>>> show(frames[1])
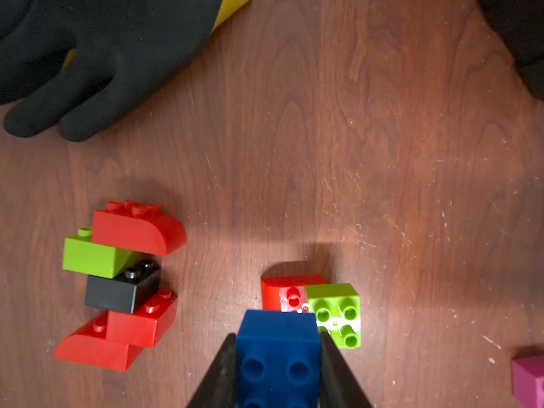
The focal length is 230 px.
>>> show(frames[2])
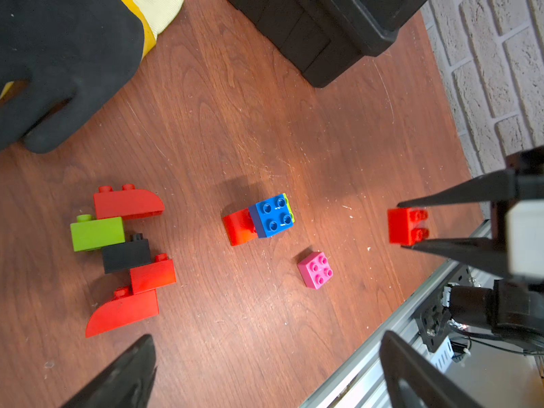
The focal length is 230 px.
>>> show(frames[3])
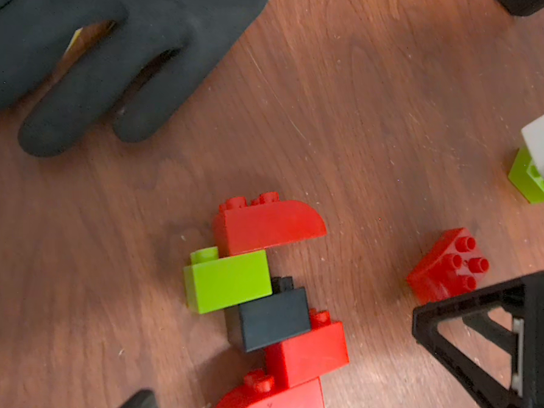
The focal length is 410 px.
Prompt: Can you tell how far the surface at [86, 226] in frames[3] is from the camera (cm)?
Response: 20.5 centimeters

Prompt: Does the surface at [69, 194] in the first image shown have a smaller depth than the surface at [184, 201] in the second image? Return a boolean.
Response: true

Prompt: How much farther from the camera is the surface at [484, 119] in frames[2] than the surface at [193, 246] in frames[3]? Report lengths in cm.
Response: 34.3 centimeters

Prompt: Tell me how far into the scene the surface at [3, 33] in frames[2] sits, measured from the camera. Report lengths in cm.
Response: 17.3 centimeters

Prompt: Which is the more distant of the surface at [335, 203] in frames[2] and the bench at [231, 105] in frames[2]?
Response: the surface at [335, 203] in frames[2]

